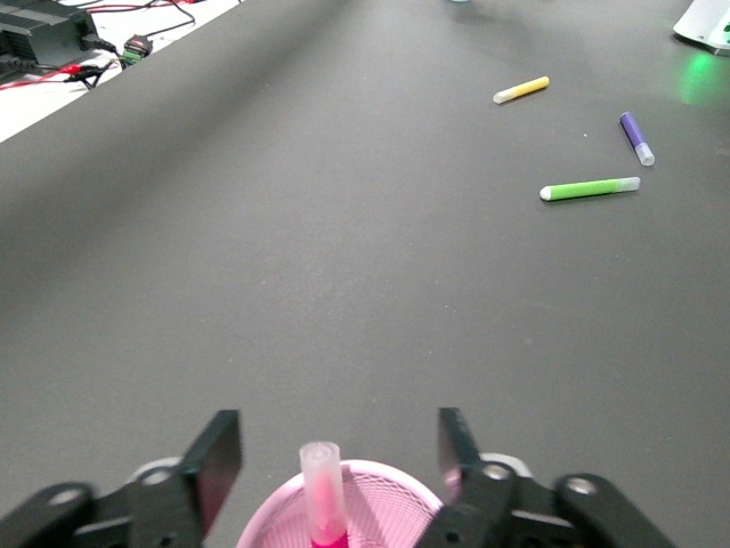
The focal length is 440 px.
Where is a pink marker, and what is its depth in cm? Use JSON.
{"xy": [322, 492], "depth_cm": 17.6}
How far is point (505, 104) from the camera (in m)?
0.671
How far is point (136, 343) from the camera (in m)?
0.326
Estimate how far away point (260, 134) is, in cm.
55.2
